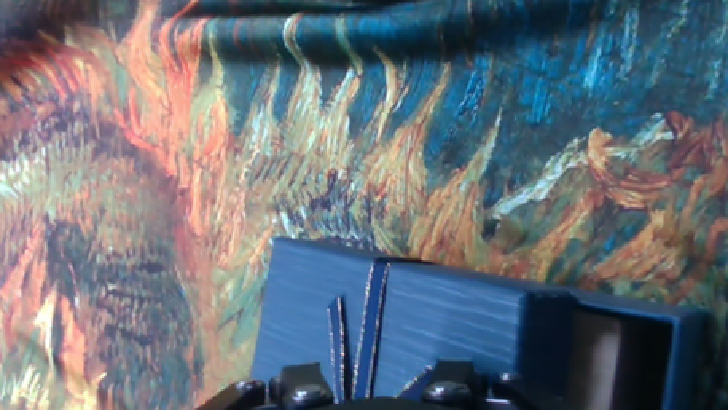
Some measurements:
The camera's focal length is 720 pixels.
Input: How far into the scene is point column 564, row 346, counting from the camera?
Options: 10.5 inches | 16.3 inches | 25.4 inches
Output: 10.5 inches
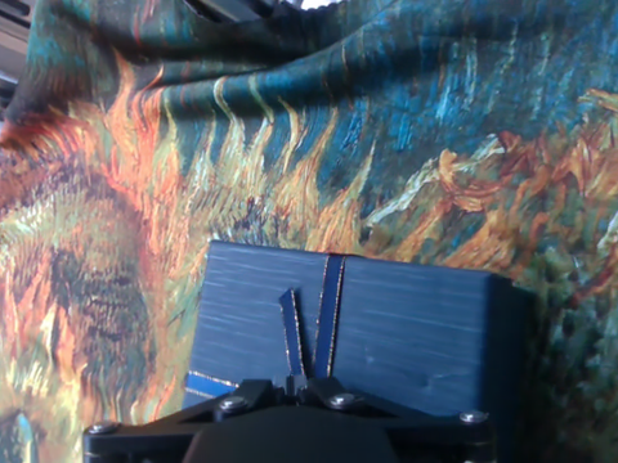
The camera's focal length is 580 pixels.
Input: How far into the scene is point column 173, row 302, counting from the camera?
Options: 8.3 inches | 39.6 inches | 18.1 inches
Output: 18.1 inches
